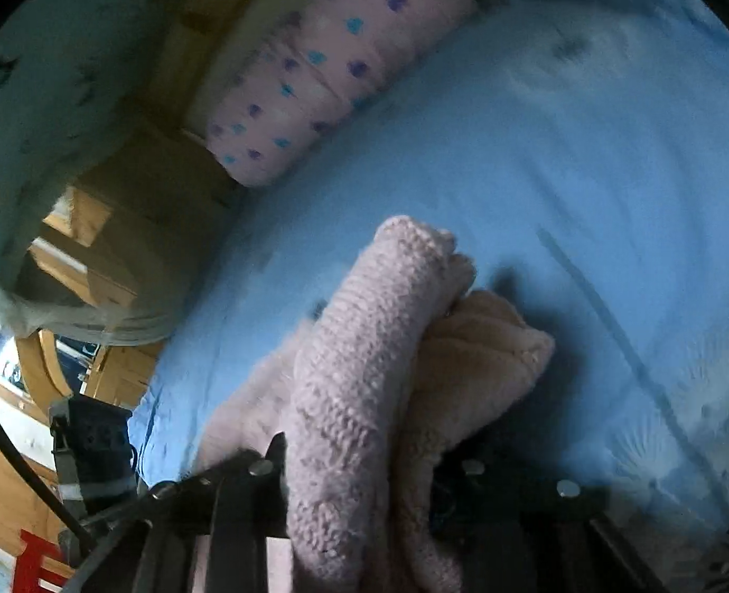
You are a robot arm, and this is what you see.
The distance between the lens and pixel x=298, y=452 is 2.9 inches.
The camera sees pixel x=279, y=214 at a depth of 27.7 inches.
From the camera's viewpoint, the closer of pixel x=171, y=244 and pixel x=336, y=118 is pixel x=336, y=118.
Between pixel x=440, y=112 and pixel x=473, y=246, the more distant from the lens is pixel x=440, y=112.
